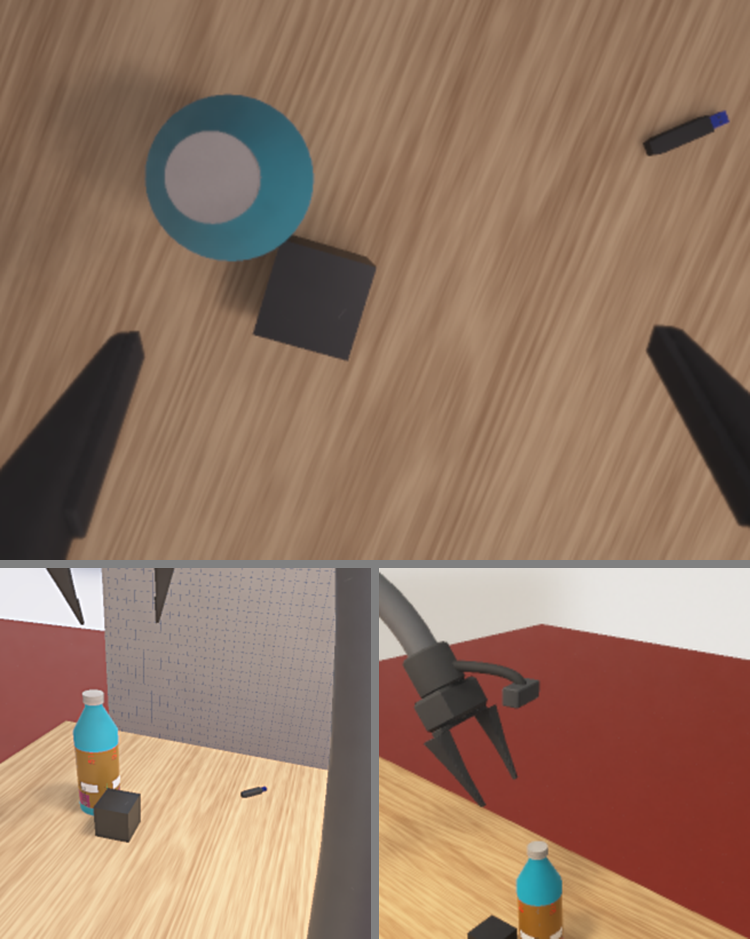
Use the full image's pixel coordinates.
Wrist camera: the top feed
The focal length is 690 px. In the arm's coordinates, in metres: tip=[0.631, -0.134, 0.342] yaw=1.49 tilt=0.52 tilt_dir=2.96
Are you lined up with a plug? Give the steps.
Plug: pixel (684, 132)
Spot straight below the gripper: (327, 227)
Error right in the image ≈ 0.223 m
Error up in the image ≈ 0.059 m
Image right, in the arm's axes = (cos(yaw), sin(yaw)) = (cos(1.49), sin(1.49)) = (0.081, 0.997)
Image up, in the arm's axes = (-sin(yaw), cos(yaw)) = (-0.997, 0.081)
Move = error right × image right + error up × image up = 0.223 × (0.081, 0.997) + 0.059 × (-0.997, 0.081) = (-0.041, 0.227) m
Target = tip + move = (0.631, -0.134) + (-0.041, 0.227) = (0.590, 0.093) m
Length of the move = √((-0.041)² + 0.227²) = 0.231 m
Lined up (within 0.02 m)? 0.231 ≥ 0.02, so no
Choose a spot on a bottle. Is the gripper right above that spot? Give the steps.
Bottle: pixel (229, 177)
Spot straight below the gripper: (327, 227)
Error right in the image ≈ -0.041 m
Error up in the image ≈ 0.030 m
Image right, in the arm's axes = (cos(yaw), sin(yaw)) = (cos(1.49), sin(1.49)) = (0.081, 0.997)
Image up, in the arm's axes = (-sin(yaw), cos(yaw)) = (-0.997, 0.081)
Move = error right × image right + error up × image up = -0.041 × (0.081, 0.997) + 0.030 × (-0.997, 0.081) = (-0.033, -0.038) m
Target = tip + move = (0.631, -0.134) + (-0.033, -0.038) = (0.598, -0.172) m
Length of the move = √((-0.033)² + (-0.038)²) = 0.050 m
Lined up (within 0.02 m)? 0.050 ≥ 0.02, so no
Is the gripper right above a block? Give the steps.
Block: pixel (315, 298)
Spot straight below the gripper: (327, 227)
Error right in the image ≈ -0.009 m
Error up in the image ≈ -0.034 m
Image right, in the arm's axes = (cos(yaw), sin(yaw)) = (cos(1.49), sin(1.49)) = (0.081, 0.997)
Image up, in the arm's axes = (-sin(yaw), cos(yaw)) = (-0.997, 0.081)
Move = error right × image right + error up × image up = -0.009 × (0.081, 0.997) + (-0.034) × (-0.997, 0.081) = (0.033, -0.012) m
Target = tip + move = (0.631, -0.134) + (0.033, -0.012) = (0.664, -0.146) m
Length of the move = √(0.033² + (-0.012)²) = 0.035 m
Lined up (within 0.02 m)? 0.035 ≥ 0.02, so no
